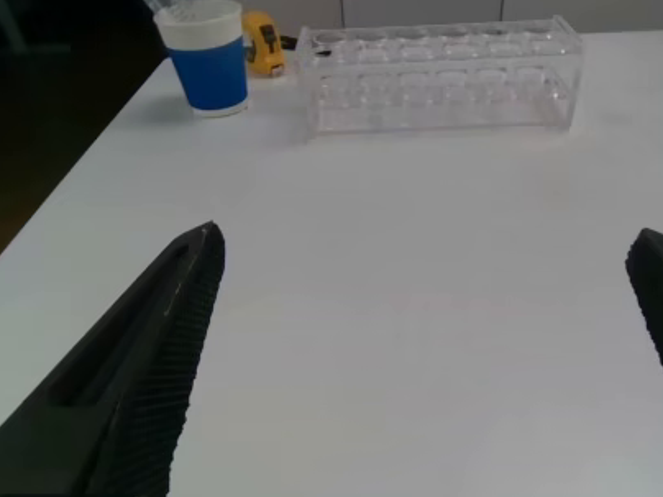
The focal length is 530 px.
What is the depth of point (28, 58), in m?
2.854
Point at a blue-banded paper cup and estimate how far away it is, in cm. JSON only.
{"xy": [201, 31], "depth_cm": 46.0}
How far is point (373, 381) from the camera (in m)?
0.268
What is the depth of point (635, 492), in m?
0.219
